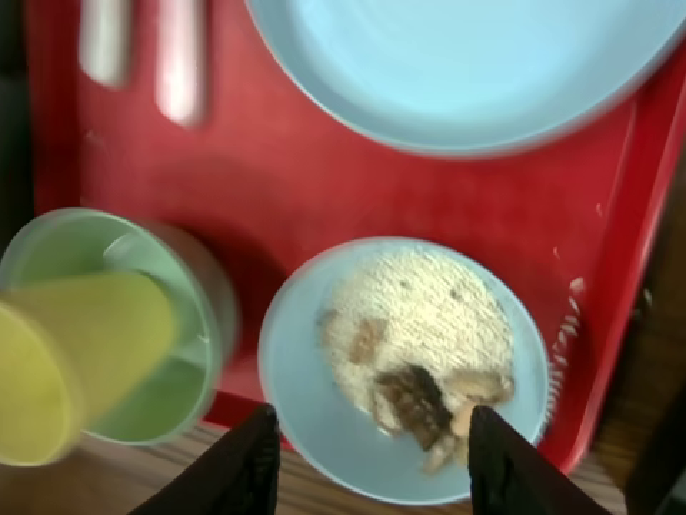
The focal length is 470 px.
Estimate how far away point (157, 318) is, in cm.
23.8
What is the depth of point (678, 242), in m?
0.199
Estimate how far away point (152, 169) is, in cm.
24.6
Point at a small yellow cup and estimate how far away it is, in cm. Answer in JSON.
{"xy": [60, 351], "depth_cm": 17.8}
